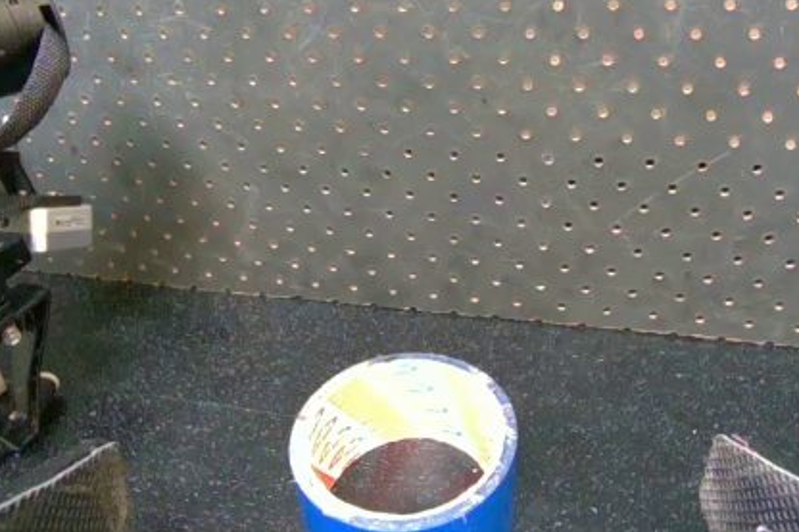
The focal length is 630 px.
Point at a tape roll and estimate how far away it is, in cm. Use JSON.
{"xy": [404, 433], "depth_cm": 30.3}
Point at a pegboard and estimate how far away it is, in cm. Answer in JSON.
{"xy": [655, 125], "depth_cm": 31.5}
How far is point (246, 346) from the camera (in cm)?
37.9
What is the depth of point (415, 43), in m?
0.325
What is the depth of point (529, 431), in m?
0.307
